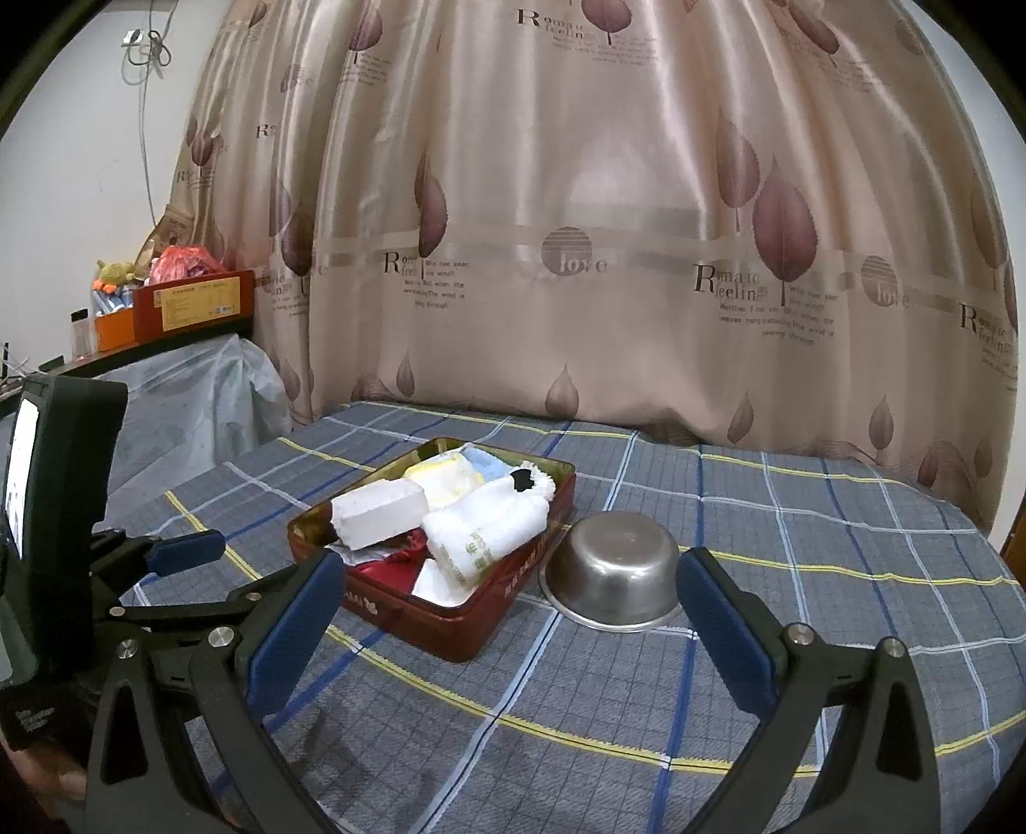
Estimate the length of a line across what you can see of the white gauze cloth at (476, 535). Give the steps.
Real size ≈ 9.2 cm
Opposite edges: (435, 558), (551, 497)
Apparent size = √((551 − 435)² + (558 − 497)²) = 131 px
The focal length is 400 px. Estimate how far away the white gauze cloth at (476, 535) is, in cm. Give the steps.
Depth = focal length × real size / apparent size = 400 × 9.2 / 131 = 28.1 cm
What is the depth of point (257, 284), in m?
0.83
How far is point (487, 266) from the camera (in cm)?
55.6
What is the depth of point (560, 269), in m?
0.55
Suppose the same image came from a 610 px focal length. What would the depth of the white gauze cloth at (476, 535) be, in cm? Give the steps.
Depth = focal length × real size / apparent size = 610 × 9.2 / 131 = 42.8 cm
